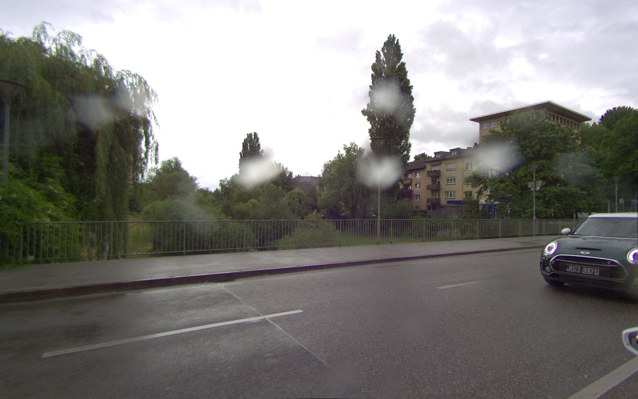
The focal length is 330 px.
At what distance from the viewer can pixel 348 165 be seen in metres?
64.6

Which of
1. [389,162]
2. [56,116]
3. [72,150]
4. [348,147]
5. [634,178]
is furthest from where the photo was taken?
[348,147]

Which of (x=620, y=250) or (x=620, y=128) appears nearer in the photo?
(x=620, y=250)

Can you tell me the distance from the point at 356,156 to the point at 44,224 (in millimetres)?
67438

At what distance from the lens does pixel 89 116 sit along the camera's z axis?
40.0 feet

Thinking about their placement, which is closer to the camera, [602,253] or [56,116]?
[602,253]

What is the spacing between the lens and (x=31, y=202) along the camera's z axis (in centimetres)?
842

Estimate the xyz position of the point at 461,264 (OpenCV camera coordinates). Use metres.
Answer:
(3.84, 1.64, 8.97)

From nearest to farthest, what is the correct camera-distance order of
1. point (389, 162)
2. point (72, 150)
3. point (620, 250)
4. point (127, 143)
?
point (620, 250)
point (72, 150)
point (127, 143)
point (389, 162)

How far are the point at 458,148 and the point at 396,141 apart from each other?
16340mm

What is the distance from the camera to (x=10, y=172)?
988 centimetres

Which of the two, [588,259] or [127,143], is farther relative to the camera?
[127,143]

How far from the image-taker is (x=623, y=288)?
19.7ft

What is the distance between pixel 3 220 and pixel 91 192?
545cm

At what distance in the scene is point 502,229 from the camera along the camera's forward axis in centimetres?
1853

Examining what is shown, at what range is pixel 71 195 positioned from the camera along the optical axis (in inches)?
474

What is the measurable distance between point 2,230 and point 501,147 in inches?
1729

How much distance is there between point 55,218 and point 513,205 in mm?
41405

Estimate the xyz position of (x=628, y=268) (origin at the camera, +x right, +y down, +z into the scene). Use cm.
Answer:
(525, 110, 560)

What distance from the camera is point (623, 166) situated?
1596 inches

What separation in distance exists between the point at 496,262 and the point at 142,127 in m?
14.9

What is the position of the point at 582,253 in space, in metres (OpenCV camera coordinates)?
(4.85, 0.93, 6.09)

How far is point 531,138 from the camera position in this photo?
127 feet
